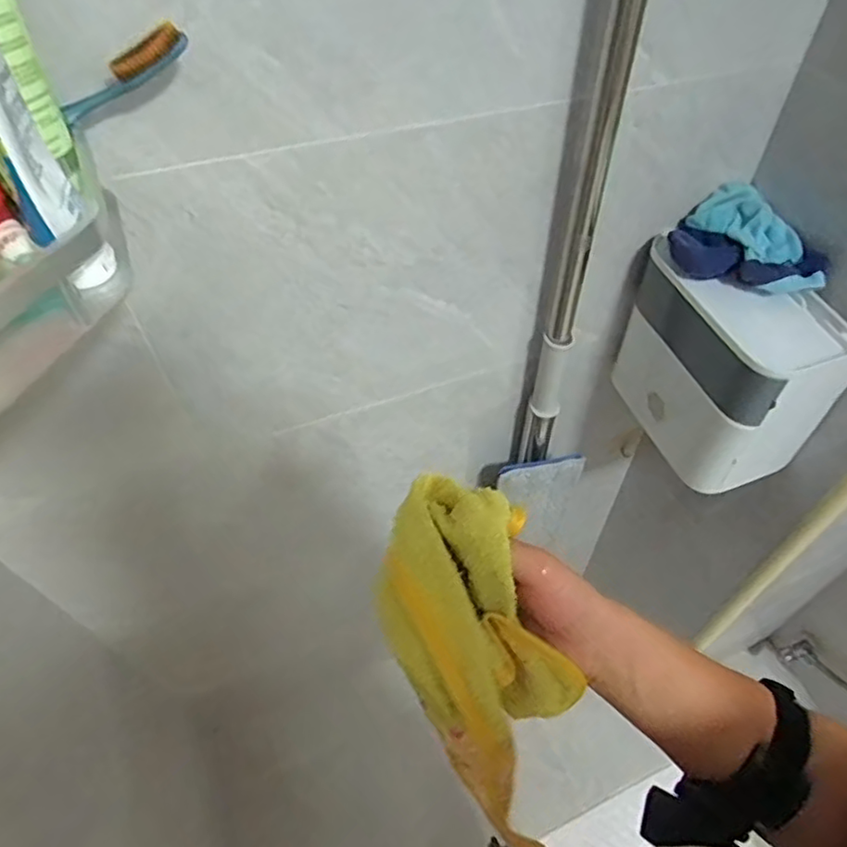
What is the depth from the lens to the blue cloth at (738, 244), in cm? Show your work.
Edges: (670, 255), (826, 256)
True size parallel to the image plane ≈ 15.5 cm
Size in pixels = √((826 - 670)² + (256 - 255)²) = 156 px
Focal length ≈ 640 px
Distance = focal length × true size / size in pixels = 640 × 15.5 / 156 = 63.6 cm
